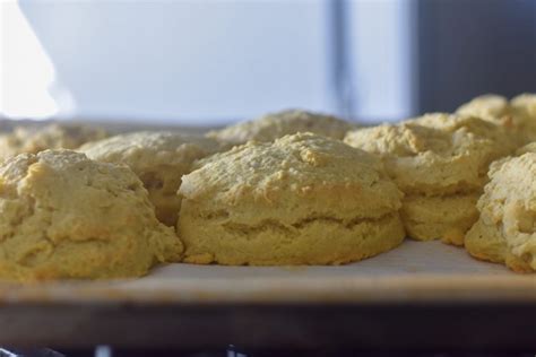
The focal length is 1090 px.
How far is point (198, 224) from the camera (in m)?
0.344
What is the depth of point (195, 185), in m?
0.348
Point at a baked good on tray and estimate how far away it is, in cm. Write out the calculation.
Location: (288, 206)
Opposite edges: (182, 210), (399, 199)
Apparent size = sqrt((399 - 182)^2 + (210 - 199)^2) = 217 px
Real size ≈ 6.8 cm
Depth = focal length * real size / apparent size = 1090 * 6.8 / 217 = 34.2 cm
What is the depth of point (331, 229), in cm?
33.9
